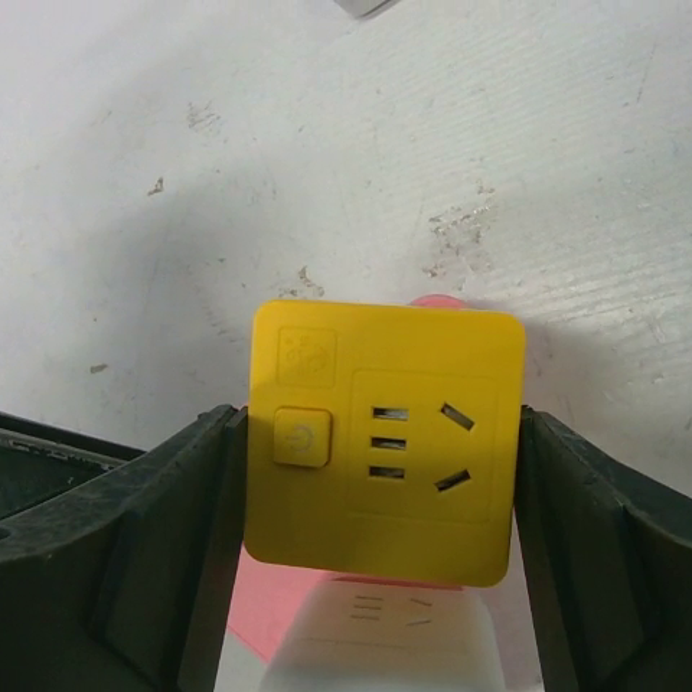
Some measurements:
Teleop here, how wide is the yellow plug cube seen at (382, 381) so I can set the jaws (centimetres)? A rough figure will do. Probably around 6 centimetres.
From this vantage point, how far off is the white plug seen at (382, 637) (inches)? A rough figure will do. Roughly 6 inches.
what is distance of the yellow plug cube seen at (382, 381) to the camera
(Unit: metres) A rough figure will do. Looks like 0.13 metres.
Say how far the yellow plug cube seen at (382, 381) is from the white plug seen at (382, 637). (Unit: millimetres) Estimated: 72 millimetres.
